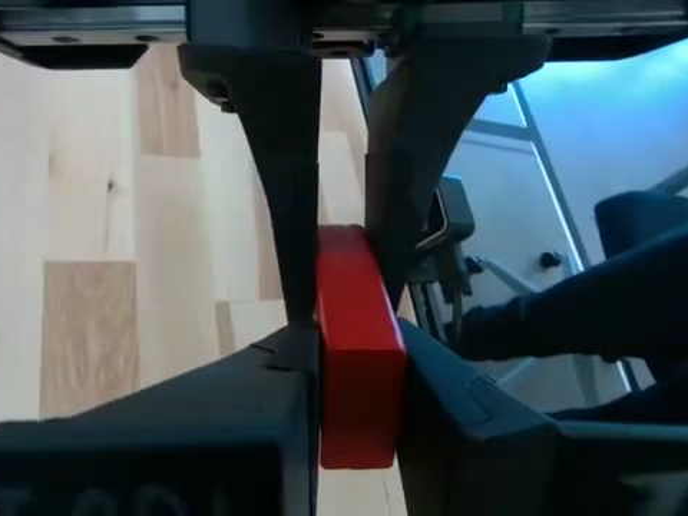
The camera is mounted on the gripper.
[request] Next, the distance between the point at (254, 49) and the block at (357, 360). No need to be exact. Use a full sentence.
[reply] The actual distance between the point at (254, 49) and the block at (357, 360) is close to 0.07 m.
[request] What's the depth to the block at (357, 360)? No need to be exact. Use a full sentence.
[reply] The block at (357, 360) appears at a camera distance of 0.08 m.
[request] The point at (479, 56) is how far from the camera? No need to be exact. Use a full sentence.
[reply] The distance between the lens and the point at (479, 56) is 0.11 m.
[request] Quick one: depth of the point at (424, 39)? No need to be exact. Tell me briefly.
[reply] The scene depth at the point at (424, 39) is 0.11 m.
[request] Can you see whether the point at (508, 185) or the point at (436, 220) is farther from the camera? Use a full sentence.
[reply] Out of the point at (508, 185) and the point at (436, 220), the one further from the camera is the point at (508, 185).
